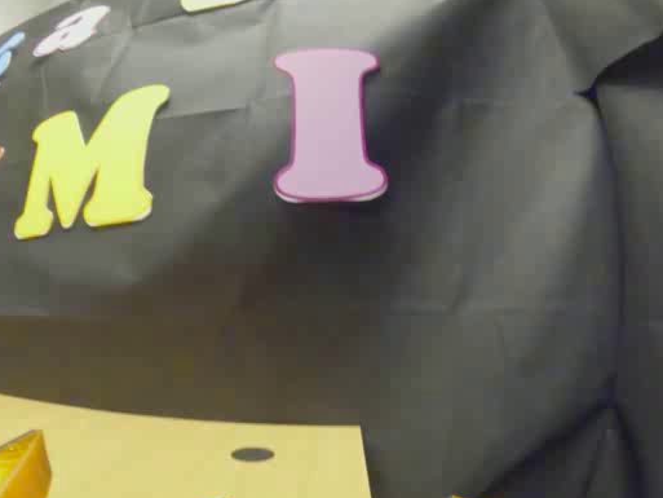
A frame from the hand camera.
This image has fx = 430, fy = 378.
[request] how about point <473, 135>, is it farther than 300 millimeters from the camera
[reply] Yes.
[request] Under 800 millimeters from the camera, point <294, 184>?
[reply] Yes.
[request] how far away is point <605, 334> from the camera in this shot
(in millimeters) Leave out the unit.
[reply] 525
[request] how far away is point <620, 219> from the camera in this shot
(in millimeters) Leave out the unit.
[reply] 539
[request] 200 millimeters — is point <639, 74> closer than that to the camera?
[reply] No.
[request] I want to know how far point <473, 135> is from point <294, 184>. (in millimeters) Leave out the unit.
[reply] 298
[request] How far is point <639, 74> away from point <620, 219> in millimeters? Leave out the unit.
[reply] 279
